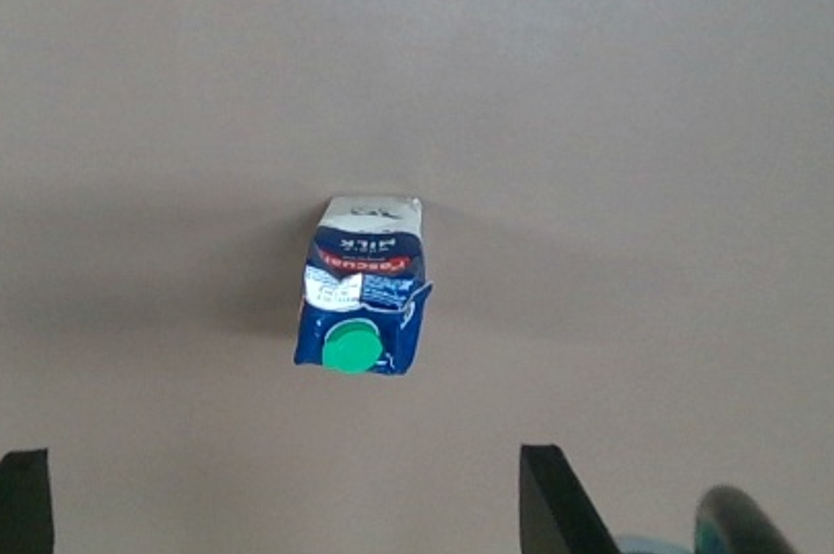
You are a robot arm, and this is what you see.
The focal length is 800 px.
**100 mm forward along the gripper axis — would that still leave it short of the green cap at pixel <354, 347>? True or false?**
True

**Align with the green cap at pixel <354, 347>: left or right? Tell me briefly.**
Right, no doubt.

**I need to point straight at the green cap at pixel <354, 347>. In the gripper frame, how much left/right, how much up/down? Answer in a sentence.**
It's 23 mm right and 75 mm down in the gripper's frame.

